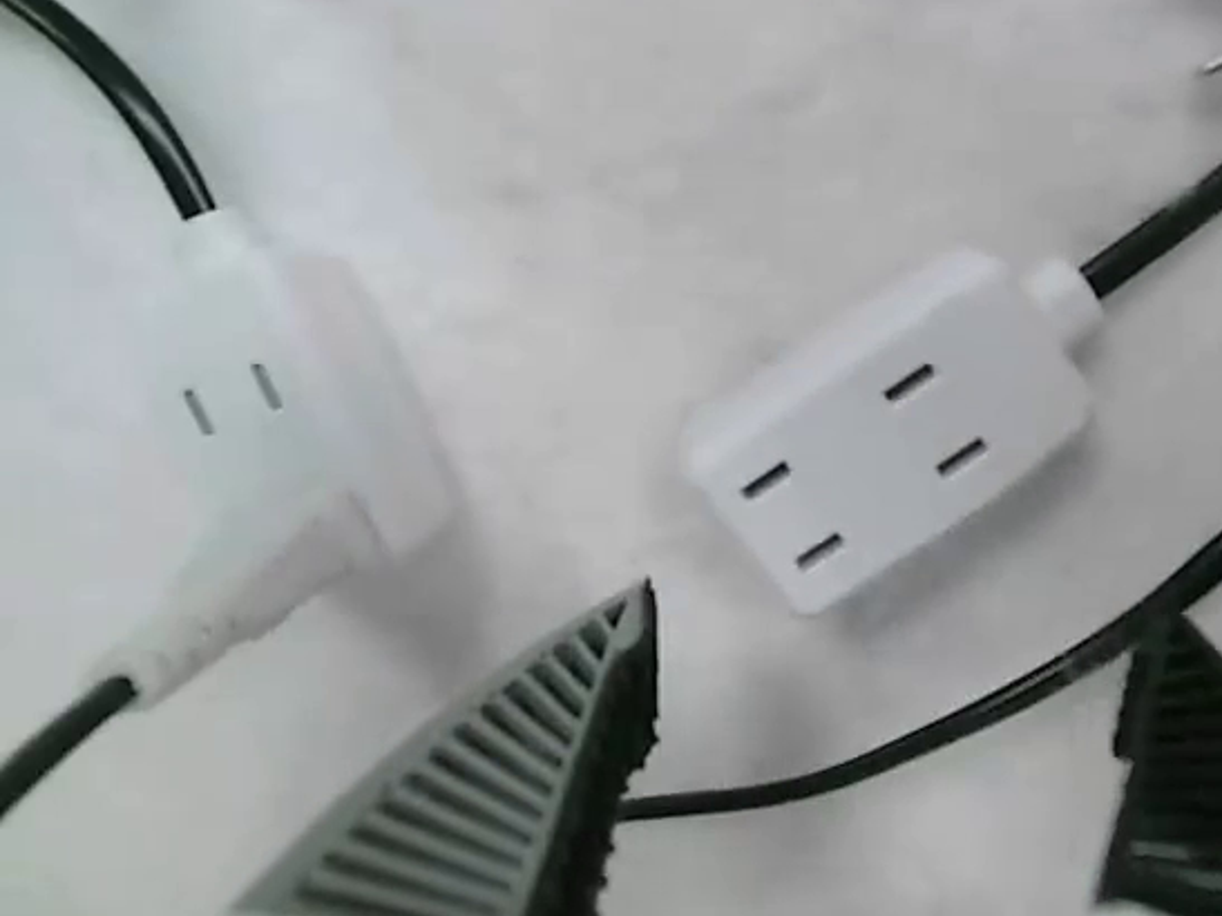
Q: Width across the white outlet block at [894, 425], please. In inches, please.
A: The width of the white outlet block at [894, 425] is 1.2in.
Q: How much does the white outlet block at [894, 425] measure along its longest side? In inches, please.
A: The true length of the white outlet block at [894, 425], not its pixel size, is 2.1in.
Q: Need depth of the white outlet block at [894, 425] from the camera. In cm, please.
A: The white outlet block at [894, 425] lies at roughly 12.5cm from the camera.
